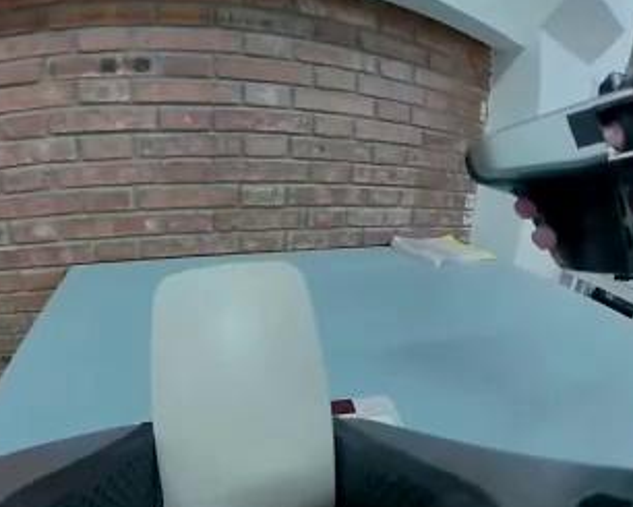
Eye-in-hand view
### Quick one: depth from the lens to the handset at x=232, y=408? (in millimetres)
71 millimetres

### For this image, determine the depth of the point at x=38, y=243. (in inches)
20.2 inches

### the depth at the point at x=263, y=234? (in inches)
30.4 inches

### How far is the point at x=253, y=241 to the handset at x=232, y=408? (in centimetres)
70.7 centimetres

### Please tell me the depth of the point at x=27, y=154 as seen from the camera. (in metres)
0.460 metres

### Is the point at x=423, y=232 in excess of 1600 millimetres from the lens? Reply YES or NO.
NO

